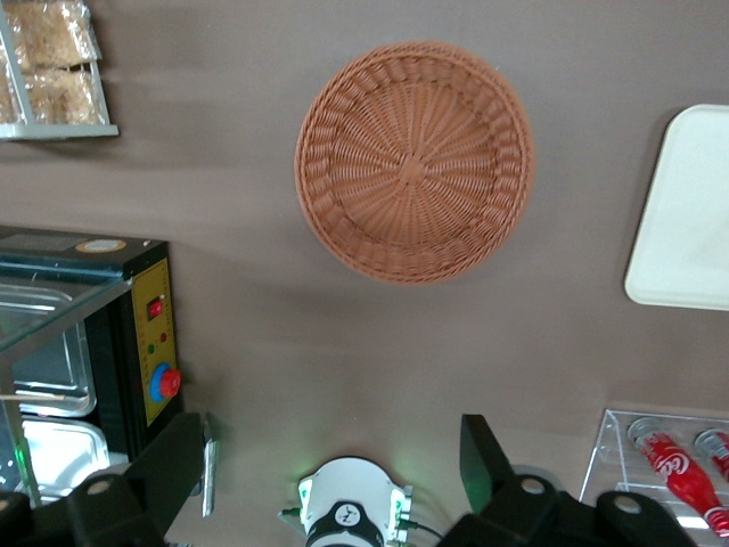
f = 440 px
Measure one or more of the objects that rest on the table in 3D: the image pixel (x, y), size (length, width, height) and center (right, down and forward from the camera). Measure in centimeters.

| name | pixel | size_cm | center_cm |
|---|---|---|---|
| round wicker basket | [415, 162] | [28.4, 28.3, 6.0] | [6.2, -13.3, 57.2] |

